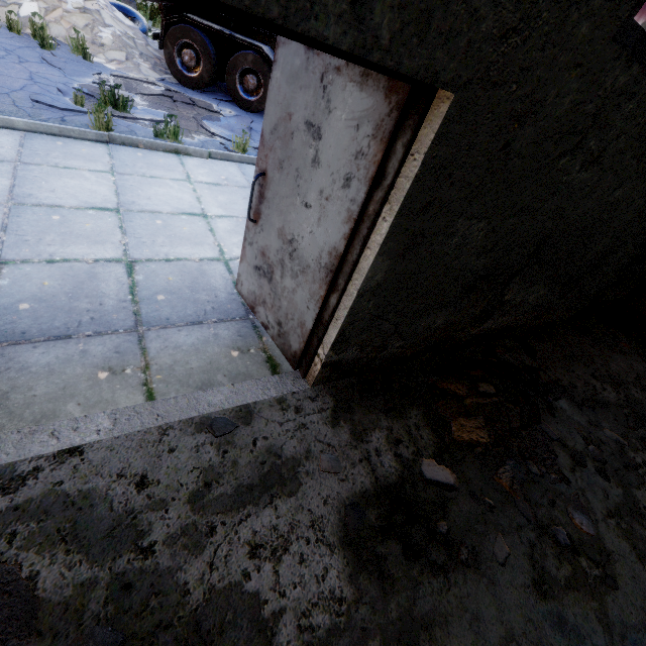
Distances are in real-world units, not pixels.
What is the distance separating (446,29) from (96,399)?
283cm

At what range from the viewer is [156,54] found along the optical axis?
920 centimetres

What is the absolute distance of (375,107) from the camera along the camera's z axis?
1.64 meters

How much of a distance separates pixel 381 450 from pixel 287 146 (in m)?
2.37

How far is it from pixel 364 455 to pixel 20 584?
6.58 ft

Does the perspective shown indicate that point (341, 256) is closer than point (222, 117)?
Yes

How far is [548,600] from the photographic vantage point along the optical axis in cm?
217

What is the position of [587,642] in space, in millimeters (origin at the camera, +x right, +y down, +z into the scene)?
(1693, 2042, 2064)

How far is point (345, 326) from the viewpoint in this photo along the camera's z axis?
7.67 feet

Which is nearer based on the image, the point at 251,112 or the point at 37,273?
the point at 37,273

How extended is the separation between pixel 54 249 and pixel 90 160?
2.15 metres

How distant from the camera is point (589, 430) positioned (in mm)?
3562

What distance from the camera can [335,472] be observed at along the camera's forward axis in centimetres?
232

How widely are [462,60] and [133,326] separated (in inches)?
114

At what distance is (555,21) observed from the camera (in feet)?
4.39

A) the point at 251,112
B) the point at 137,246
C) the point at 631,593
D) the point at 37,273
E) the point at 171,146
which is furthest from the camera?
the point at 251,112

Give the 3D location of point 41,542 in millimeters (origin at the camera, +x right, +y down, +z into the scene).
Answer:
(-1410, 1101, 1620)

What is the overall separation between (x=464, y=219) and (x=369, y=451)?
1.82 metres

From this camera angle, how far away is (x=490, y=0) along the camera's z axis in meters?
1.17

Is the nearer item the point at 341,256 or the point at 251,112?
the point at 341,256

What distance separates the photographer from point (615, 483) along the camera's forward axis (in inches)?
122

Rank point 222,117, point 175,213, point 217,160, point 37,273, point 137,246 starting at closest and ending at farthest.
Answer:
point 37,273, point 137,246, point 175,213, point 217,160, point 222,117

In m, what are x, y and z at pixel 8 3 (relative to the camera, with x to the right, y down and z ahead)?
(-7.42, -7.54, 7.62)
